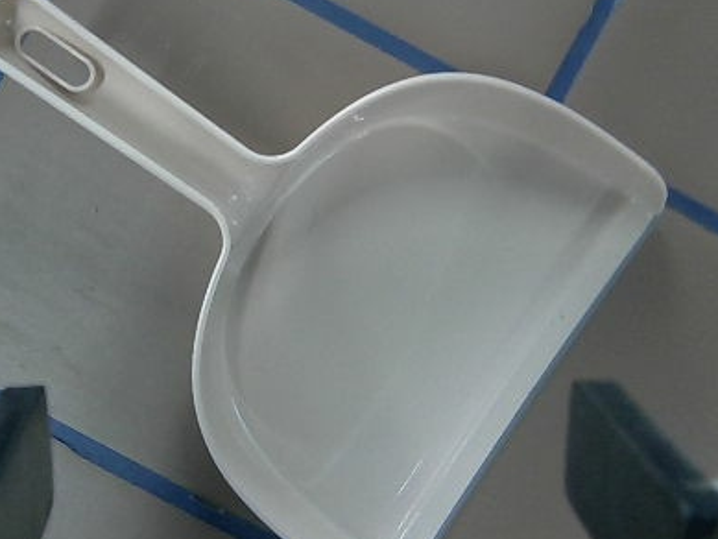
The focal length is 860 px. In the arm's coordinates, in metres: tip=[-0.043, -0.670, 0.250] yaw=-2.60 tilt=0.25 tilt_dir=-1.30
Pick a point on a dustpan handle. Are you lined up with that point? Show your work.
Dustpan handle: pixel (117, 100)
Spot straight below the gripper: (246, 281)
Offset right in the image: about -0.054 m
Offset up in the image: about 0.077 m
Image right, in the arm's axes = (cos(yaw), sin(yaw)) = (cos(-2.60), sin(-2.60)) = (-0.857, -0.516)
Image up, in the arm's axes = (-sin(yaw), cos(yaw)) = (0.516, -0.857)
Move = offset right * image right + offset up * image up = -0.054 * (-0.857, -0.516) + 0.077 * (0.516, -0.857) = (0.086, -0.038) m
Goal = tip + move = (-0.043, -0.670) + (0.086, -0.038) = (0.043, -0.708) m
Distance to move = sqrt(0.086^2 + (-0.038)^2) = 0.094 m
Lined up (within 0.02 m)? 0.094 >= 0.02, so no
